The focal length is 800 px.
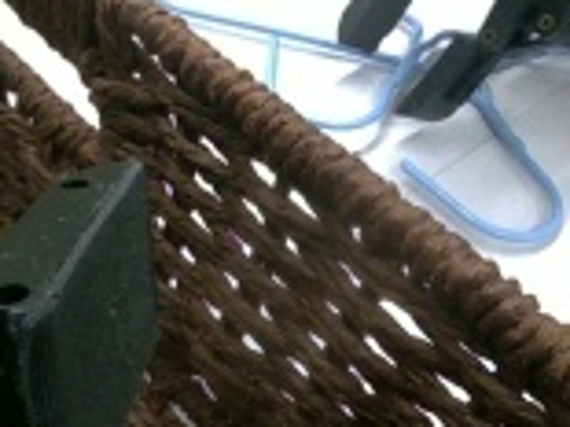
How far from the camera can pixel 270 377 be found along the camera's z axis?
183 mm

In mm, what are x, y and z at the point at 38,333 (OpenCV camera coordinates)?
(-23, 12, 78)

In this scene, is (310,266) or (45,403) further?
(310,266)

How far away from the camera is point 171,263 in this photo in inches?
7.80

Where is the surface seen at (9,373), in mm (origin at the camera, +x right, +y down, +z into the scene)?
(-27, 16, 78)

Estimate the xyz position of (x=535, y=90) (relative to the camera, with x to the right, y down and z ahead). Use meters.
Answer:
(0.113, -0.055, 0.358)

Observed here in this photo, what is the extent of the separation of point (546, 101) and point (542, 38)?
2.24 inches

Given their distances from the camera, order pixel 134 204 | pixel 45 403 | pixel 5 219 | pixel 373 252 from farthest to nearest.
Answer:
pixel 5 219 → pixel 373 252 → pixel 134 204 → pixel 45 403

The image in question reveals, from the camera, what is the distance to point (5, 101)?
0.779 feet

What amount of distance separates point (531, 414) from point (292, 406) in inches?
2.66

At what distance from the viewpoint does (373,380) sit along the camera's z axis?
0.15 meters

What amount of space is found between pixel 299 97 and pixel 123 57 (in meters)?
0.16

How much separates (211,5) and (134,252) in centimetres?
28.3

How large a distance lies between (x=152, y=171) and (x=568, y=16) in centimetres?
18.3

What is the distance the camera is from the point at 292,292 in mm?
166

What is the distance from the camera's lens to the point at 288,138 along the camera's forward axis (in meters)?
0.15

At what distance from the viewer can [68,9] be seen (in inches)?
7.54

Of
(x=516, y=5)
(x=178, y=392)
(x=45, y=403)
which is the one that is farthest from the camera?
(x=516, y=5)

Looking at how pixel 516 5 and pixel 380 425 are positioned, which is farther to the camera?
pixel 516 5

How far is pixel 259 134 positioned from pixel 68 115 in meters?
0.08

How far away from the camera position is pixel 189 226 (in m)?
0.19

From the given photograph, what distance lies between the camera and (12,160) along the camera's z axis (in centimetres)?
24.6

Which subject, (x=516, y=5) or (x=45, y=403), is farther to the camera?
(x=516, y=5)
